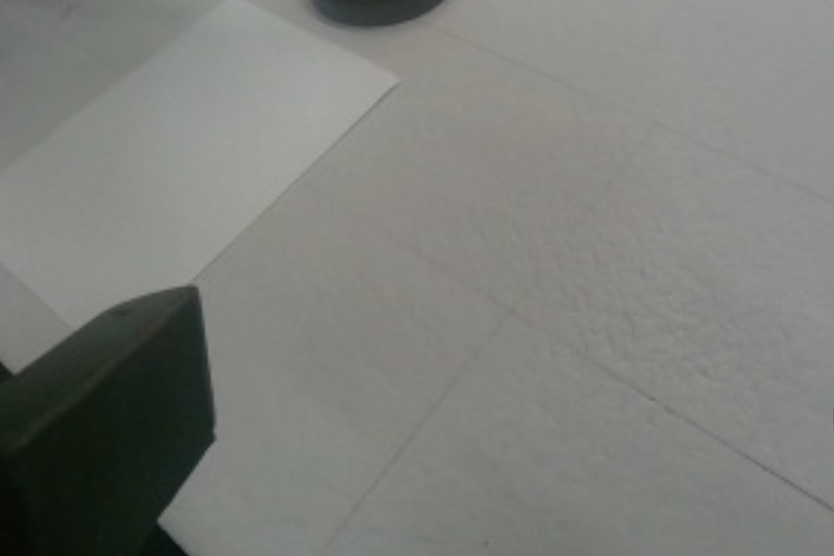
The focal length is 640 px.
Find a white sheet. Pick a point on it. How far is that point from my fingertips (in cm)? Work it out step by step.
Where the fingertips would meet: pixel (514, 305), depth ≈ 11.2 cm
White sheet: pixel (118, 206), depth ≈ 23.3 cm
Forward = object depth − fingertip depth = 23.3 − 11.2 = 12.1 cm
Right of the fingertips ≈ -13.6 cm
Down from the fingertips ≈ -2.9 cm
Total distance = √(forward² + right² + down²) = √(12.1² + (-13.6)² + (-2.9)²) = 18.4 cm
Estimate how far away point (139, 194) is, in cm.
23.5
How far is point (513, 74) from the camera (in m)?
0.249
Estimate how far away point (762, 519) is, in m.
0.160
